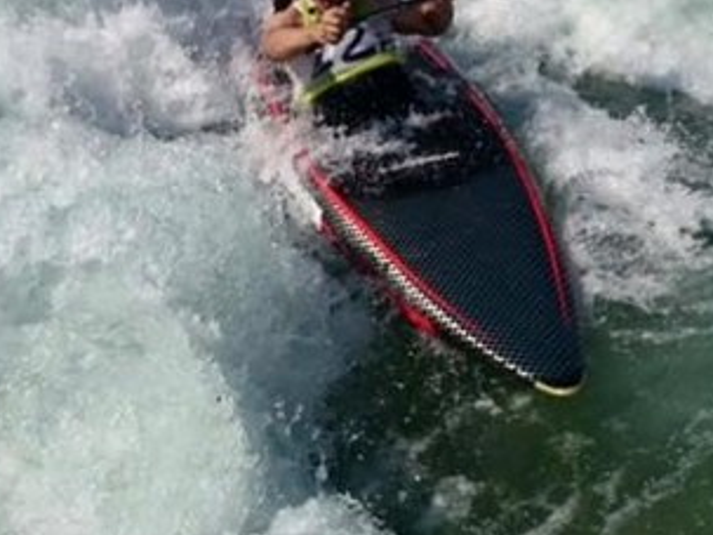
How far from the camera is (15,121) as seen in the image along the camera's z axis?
7248mm

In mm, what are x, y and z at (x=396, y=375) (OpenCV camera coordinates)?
(137, 370, 5861)

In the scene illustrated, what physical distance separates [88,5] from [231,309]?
275cm

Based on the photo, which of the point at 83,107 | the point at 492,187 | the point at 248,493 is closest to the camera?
the point at 248,493

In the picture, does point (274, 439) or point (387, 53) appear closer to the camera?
point (274, 439)

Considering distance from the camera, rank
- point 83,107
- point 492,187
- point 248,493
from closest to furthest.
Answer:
point 248,493 → point 492,187 → point 83,107

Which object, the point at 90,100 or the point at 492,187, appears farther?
the point at 90,100

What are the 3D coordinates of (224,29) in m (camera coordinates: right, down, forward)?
(-0.63, -1.13, 8.01)

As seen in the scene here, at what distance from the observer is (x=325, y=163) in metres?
6.37

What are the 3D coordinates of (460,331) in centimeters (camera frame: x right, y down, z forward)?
(35, 21, 579)

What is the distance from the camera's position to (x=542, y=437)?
5.55 meters

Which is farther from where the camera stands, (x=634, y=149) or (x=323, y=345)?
(x=634, y=149)

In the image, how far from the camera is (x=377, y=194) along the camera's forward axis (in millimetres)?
6236

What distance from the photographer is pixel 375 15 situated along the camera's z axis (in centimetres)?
672

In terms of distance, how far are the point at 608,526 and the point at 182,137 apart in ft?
9.58

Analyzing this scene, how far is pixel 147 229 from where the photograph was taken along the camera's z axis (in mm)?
6028

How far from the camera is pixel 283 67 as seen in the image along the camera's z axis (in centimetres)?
680

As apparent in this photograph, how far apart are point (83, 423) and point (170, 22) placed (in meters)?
3.14

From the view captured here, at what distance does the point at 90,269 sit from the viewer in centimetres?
587

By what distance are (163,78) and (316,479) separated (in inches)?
112

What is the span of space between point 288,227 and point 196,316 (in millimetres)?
815

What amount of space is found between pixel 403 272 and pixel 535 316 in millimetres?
493

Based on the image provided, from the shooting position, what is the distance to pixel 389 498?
17.5 feet
